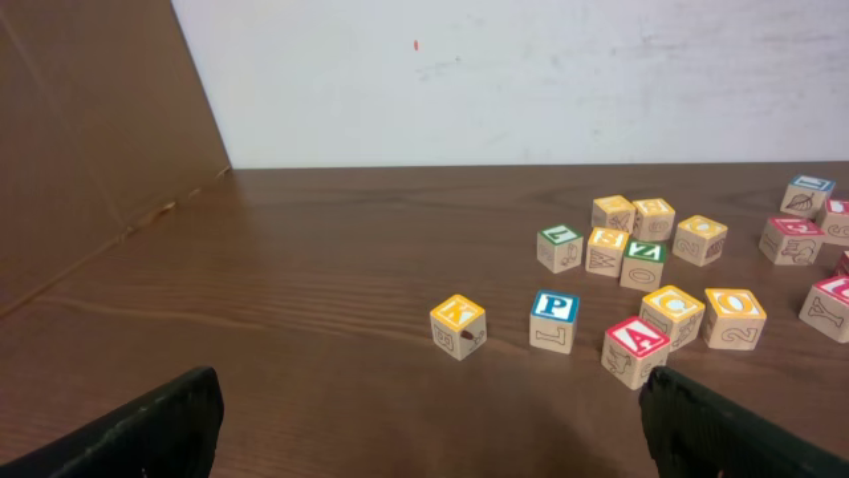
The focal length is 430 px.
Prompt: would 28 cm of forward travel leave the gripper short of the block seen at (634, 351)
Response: no

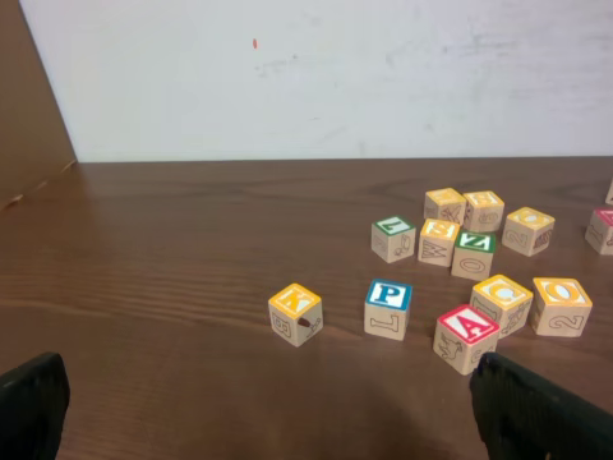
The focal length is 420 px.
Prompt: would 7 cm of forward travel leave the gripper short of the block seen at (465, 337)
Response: yes

